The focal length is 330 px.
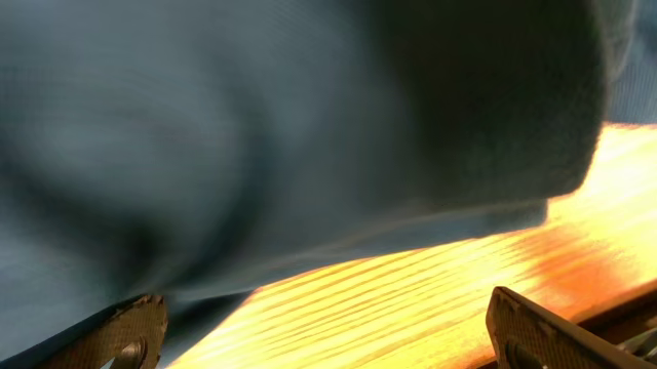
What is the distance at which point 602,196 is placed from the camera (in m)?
0.21

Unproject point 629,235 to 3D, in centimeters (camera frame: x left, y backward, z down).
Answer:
(-22.2, -24.4, 3.7)

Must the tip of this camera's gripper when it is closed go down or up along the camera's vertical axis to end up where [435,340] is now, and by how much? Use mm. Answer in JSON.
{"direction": "down", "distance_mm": 79}

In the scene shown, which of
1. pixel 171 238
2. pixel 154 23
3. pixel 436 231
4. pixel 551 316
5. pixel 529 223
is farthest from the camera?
pixel 529 223

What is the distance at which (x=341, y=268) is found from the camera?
0.17 meters

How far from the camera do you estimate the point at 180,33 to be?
0.10 metres

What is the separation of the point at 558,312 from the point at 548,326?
25.9 centimetres

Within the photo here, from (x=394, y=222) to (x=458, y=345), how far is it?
0.15 m

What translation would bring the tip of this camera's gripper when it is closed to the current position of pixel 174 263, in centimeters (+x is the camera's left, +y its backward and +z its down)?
(6.8, -5.2, 0.1)

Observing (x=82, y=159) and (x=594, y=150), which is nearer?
(x=82, y=159)

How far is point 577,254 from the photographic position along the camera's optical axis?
0.774ft

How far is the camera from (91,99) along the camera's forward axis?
10.7 centimetres

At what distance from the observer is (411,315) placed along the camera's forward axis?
215 mm

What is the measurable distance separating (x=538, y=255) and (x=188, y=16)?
9.49 inches

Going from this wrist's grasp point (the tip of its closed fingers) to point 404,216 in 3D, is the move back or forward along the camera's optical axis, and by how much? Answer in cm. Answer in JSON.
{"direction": "forward", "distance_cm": 7.4}

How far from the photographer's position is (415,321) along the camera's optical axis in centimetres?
21.9

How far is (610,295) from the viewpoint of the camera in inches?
11.23

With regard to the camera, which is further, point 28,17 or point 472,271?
point 472,271

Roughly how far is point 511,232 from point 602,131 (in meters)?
0.07

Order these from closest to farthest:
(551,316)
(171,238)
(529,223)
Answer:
(551,316) → (171,238) → (529,223)

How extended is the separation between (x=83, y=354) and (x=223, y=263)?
0.09m

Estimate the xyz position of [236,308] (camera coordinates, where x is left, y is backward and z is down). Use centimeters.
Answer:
(4.7, -16.9, 6.2)

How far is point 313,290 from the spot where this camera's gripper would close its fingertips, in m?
0.09

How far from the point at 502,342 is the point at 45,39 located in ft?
0.50

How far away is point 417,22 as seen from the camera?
0.404 ft

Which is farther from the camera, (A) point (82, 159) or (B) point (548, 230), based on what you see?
(B) point (548, 230)

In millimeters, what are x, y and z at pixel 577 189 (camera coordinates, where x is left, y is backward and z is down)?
(-149, -198, 2)
